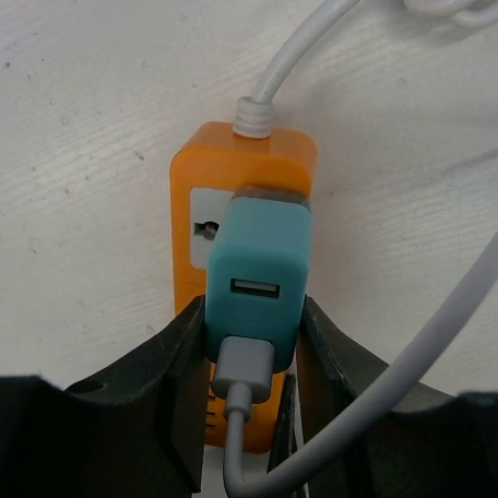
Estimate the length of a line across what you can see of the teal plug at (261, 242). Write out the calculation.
True span ≈ 4.8 cm
Endpoints: (248, 338), (269, 190)
Span in the image = √((269 − 248)² + (338 − 190)²) = 149 px
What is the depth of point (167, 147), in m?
0.203
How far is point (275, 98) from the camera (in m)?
0.190
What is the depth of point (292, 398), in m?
0.211
